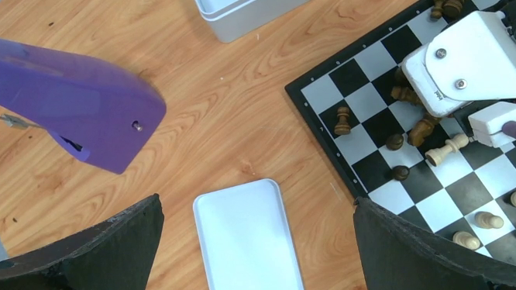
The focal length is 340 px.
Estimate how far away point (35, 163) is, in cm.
43.6
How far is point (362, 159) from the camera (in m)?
0.34
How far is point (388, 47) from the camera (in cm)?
34.5
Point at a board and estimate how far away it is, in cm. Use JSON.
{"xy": [466, 188], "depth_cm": 31.8}
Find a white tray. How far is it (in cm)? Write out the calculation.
Pixel: (246, 244)
Edge pixels: (209, 282), (297, 261)
Size in the image = sqrt((297 - 209)^2 + (282 - 261)^2) = 90 px
True size: about 10.1 cm
Depth = focal length * true size / size in the image = 340 * 10.1 / 90 = 38.2 cm
